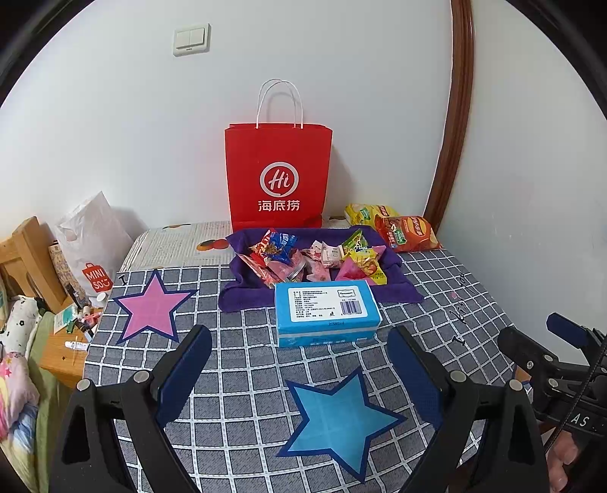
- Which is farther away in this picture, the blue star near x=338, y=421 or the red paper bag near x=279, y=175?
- The red paper bag
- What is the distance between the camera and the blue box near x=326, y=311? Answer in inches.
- Approx. 13.1 inches
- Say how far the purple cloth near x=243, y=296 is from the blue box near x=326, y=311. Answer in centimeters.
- Approx. 14.4 centimeters
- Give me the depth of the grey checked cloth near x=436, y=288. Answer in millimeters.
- Approx. 464 millimeters
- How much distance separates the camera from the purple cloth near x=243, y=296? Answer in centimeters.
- Approx. 38.3 centimeters
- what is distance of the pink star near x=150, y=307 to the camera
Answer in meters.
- Approx. 0.372 meters
